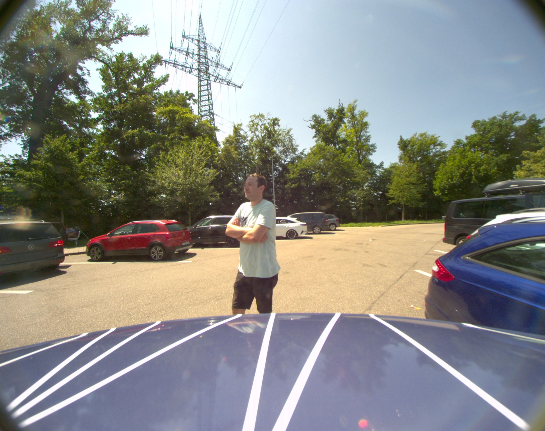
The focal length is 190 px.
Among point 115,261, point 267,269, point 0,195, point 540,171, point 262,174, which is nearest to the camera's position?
point 267,269

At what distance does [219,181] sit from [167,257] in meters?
18.6

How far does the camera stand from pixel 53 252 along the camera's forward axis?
18.7ft

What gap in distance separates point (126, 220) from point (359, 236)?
888 inches

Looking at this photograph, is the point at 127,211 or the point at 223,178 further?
the point at 223,178

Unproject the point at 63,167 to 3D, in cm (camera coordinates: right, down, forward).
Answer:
(-1304, -313, 1188)

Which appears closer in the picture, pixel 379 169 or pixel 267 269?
pixel 267 269

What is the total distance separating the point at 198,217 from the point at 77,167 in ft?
38.8

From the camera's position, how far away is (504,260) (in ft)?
4.57

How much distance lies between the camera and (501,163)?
1725 inches

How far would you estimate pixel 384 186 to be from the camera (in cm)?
3407

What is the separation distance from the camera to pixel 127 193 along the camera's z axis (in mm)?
21142

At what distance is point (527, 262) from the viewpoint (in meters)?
1.30

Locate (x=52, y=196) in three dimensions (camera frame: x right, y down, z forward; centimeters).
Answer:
(-1274, -121, 1105)

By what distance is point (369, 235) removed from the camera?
13881mm

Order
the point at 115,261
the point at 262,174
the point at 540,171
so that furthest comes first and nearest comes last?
1. the point at 262,174
2. the point at 540,171
3. the point at 115,261

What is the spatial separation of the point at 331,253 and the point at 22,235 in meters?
10.2

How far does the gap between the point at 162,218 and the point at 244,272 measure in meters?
22.5

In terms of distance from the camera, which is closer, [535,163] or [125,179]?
[535,163]

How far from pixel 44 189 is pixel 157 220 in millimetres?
9375

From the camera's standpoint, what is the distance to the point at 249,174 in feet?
94.1

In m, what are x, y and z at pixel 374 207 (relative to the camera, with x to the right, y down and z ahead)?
(18.56, -1.85, 35.32)

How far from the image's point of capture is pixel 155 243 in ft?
22.4
